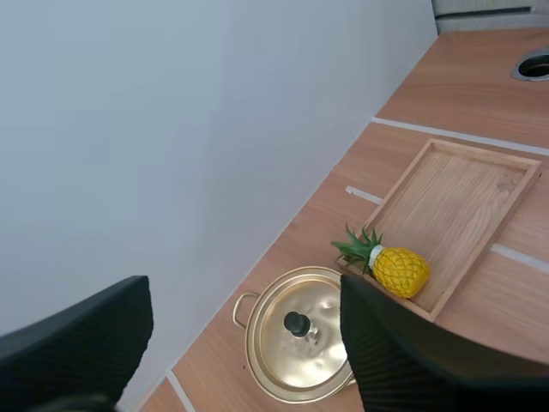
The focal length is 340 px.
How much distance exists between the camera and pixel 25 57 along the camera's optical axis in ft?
1.039

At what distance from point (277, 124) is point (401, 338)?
1.613 ft

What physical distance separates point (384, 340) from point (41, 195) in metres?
0.409

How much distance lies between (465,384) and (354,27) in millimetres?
620

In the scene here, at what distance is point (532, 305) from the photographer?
375 millimetres

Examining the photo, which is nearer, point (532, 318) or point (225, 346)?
point (532, 318)

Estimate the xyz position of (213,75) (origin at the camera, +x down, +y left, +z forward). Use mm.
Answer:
(-172, 89, 440)

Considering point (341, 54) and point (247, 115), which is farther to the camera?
point (341, 54)

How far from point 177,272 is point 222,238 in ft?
0.289

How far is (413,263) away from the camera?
40.7 centimetres

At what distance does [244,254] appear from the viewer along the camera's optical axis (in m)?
0.590

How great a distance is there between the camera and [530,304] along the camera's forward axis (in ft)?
1.234

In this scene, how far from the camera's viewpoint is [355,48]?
584 mm

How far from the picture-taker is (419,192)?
1.707 feet

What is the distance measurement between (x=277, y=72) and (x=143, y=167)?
240 millimetres

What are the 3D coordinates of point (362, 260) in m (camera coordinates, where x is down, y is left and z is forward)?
(0.076, -0.113, 0.461)

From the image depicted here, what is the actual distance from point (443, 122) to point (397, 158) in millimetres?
102

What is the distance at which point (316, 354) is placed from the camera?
393 millimetres

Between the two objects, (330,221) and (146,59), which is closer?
(146,59)

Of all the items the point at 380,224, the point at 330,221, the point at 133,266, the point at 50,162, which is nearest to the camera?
the point at 50,162

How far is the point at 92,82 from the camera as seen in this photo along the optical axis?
35.7cm

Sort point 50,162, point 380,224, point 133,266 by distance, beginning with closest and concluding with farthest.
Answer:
1. point 50,162
2. point 133,266
3. point 380,224

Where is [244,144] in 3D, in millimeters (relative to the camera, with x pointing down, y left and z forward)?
(-92, 54, 510)
